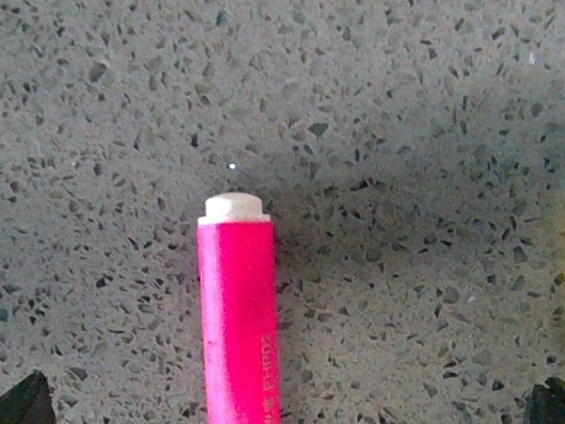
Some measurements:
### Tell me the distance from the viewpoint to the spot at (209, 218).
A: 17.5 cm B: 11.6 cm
B

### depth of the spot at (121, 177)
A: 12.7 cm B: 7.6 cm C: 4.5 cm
A

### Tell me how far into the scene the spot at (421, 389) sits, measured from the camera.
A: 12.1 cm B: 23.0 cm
A

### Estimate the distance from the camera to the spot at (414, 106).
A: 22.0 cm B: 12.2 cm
B

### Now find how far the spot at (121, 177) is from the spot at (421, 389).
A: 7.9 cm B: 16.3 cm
A

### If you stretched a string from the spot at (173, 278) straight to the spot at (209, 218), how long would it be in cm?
1.9 cm.

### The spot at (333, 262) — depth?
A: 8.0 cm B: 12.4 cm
B

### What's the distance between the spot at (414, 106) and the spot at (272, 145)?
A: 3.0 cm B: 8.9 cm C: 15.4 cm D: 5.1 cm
A

